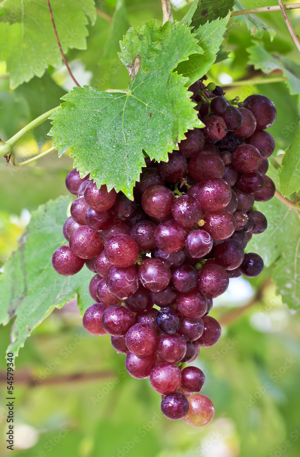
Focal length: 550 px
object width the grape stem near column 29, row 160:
0.3 centimetres
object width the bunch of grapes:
11.9 centimetres
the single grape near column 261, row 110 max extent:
2.4 centimetres
